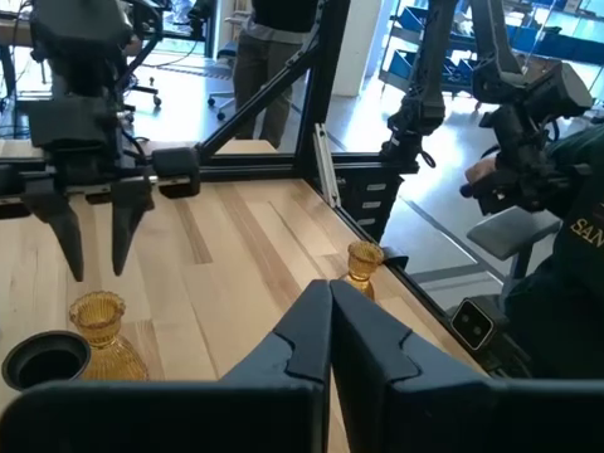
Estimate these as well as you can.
- camera-to-spot at <441, 225> distance: 2.62 meters
- sensor-to-spot at <206, 373> distance: 0.39 meters
- the spot at <27, 347> camera distance: 0.18 meters
- depth of the spot at <188, 71>: 4.28 meters
- more distant of the spot at <423, 184> / the spot at <293, 290>: the spot at <423, 184>
